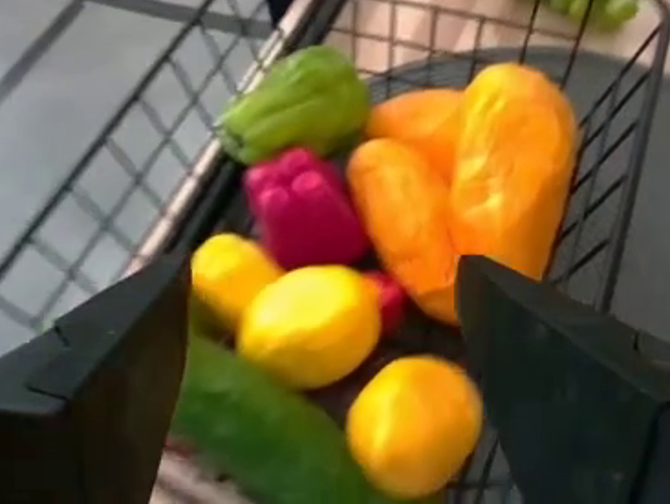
- How far to go forward till I'm level with the pepper near column 304, row 109? A rough figure will do.
- To be level with the pepper near column 304, row 109, the gripper must still advance 23 cm.
- Is the cucumber near column 264, row 437 inside 34 cm of the manipulator's finger tips?
- yes
